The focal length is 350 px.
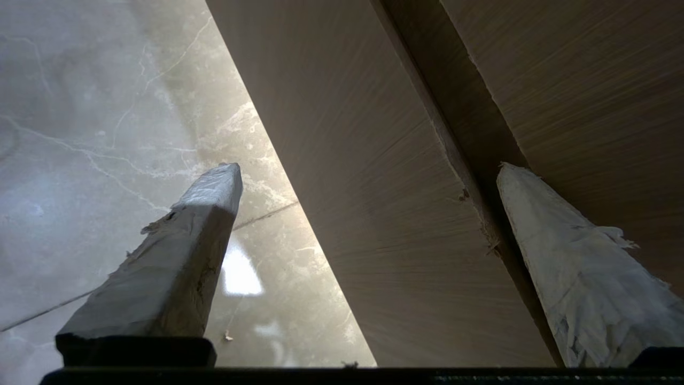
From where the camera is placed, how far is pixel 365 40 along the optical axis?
0.499 feet

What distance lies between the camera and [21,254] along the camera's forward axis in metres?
0.445

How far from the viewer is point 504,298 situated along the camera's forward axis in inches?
5.28

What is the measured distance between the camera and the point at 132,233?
48.6 centimetres

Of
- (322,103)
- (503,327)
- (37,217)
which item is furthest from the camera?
(37,217)

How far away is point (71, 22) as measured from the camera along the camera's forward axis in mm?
535

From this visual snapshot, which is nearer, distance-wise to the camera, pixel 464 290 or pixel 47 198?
pixel 464 290

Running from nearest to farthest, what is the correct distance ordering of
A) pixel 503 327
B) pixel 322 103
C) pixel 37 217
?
pixel 503 327 → pixel 322 103 → pixel 37 217

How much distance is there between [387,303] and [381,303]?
1.2 cm

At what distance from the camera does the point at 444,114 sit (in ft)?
0.451

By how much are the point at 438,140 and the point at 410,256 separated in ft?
0.244

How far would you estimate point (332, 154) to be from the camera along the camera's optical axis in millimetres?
224

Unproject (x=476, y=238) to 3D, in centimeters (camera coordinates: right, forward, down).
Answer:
(5.2, 13.5, 1.8)

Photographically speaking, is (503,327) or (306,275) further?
(306,275)

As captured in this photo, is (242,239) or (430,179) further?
(242,239)

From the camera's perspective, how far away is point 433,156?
140 mm

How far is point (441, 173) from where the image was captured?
139 millimetres

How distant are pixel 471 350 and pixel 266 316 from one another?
0.398 metres

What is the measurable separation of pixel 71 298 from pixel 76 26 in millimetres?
412

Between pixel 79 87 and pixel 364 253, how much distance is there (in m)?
0.531

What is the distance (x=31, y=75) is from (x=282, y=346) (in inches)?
21.23

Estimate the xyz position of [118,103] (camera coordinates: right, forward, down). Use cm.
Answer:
(-34.4, 52.5, -13.8)

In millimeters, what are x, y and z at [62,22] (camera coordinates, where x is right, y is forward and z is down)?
(-435, 531, -265)
